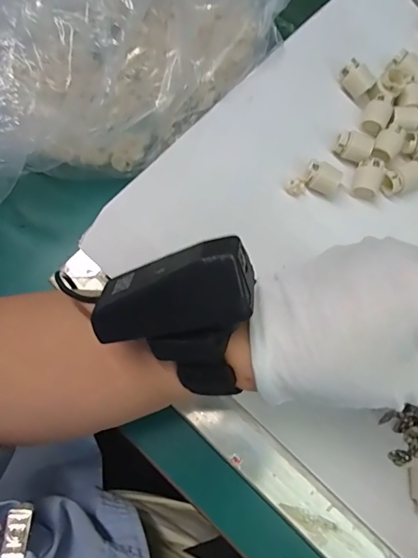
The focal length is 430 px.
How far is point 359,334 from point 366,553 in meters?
0.16

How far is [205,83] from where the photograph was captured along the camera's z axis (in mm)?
340

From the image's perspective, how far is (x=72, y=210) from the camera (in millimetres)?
362

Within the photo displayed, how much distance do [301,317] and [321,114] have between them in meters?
0.24

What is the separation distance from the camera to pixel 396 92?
33.8 cm

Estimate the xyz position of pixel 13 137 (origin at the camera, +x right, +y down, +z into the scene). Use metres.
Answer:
(-0.129, -0.093, 0.282)

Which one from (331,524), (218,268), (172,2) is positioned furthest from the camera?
(172,2)

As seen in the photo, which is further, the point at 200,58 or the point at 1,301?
the point at 200,58

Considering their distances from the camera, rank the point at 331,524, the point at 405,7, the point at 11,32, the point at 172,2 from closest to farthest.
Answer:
the point at 331,524 → the point at 11,32 → the point at 172,2 → the point at 405,7

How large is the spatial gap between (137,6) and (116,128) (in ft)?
0.27

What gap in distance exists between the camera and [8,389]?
0.23 meters

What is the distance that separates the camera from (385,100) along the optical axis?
33.8 centimetres

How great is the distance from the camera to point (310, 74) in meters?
0.35

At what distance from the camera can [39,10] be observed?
0.950 ft

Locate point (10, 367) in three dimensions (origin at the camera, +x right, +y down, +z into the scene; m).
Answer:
(-0.111, 0.050, 0.239)

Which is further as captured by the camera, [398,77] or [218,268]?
[398,77]

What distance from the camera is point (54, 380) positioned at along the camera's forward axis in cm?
22.6

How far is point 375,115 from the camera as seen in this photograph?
0.34 meters

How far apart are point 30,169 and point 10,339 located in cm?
13.0

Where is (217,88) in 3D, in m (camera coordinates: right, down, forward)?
(0.007, -0.154, 0.347)

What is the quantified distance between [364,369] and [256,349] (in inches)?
1.75

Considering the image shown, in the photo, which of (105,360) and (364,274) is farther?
(105,360)

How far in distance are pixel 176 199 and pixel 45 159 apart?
0.10 meters
